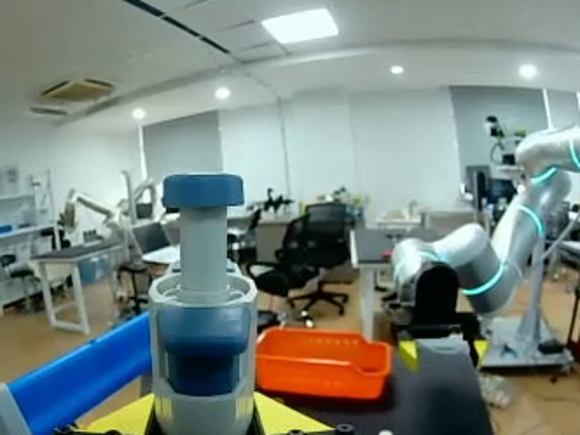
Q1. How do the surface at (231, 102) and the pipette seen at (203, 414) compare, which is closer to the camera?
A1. The pipette seen at (203, 414).

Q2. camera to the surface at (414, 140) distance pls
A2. Approx. 513.5cm.

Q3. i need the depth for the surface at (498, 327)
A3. Approx. 236.5cm.

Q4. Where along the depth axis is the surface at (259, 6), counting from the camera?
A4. Approx. 264.1cm.

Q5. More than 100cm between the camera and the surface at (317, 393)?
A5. Nope.

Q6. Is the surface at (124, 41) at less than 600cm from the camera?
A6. Yep.

